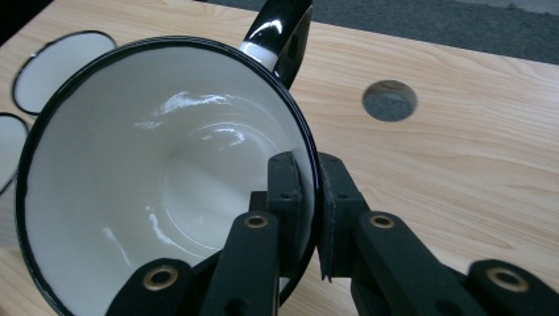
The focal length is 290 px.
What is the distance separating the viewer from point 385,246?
0.060 m

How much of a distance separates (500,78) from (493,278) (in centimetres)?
28.1

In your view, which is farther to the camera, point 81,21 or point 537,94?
point 81,21

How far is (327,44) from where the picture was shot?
0.318 m

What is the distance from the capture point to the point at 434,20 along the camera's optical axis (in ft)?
3.621

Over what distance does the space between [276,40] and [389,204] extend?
177 millimetres

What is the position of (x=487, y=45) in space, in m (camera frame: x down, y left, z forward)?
(-0.400, -0.741, 1.008)

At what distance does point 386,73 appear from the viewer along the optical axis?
0.938 feet

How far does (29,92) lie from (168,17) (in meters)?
0.223

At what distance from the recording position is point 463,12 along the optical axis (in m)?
1.095

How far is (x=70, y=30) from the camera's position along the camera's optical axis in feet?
1.376

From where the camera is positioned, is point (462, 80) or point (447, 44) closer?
point (462, 80)

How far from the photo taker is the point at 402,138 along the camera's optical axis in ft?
0.818

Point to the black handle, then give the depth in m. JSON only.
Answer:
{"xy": [280, 36], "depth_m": 0.092}

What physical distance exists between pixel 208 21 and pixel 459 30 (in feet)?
3.513

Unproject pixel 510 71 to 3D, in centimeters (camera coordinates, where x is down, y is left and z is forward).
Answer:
(-8.0, -21.5, 26.2)

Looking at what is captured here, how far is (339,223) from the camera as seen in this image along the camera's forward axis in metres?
0.074

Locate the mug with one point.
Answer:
[165, 171]

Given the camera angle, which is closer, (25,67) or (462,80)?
(25,67)
